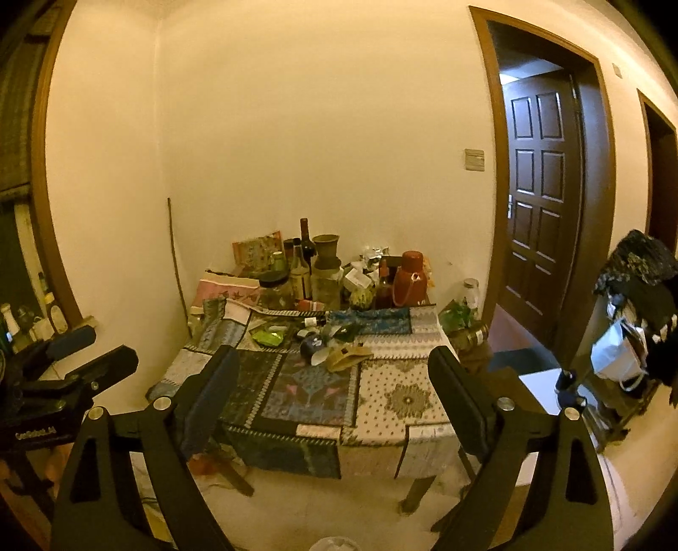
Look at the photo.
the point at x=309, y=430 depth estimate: 0.43 metres.
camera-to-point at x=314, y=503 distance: 0.77 metres.
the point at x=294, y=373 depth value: 0.58 metres.
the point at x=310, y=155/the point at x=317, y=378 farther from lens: The point at x=310, y=155.
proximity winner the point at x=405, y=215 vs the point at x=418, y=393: The point at x=418, y=393.
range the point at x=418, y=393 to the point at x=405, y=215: 0.69 metres.
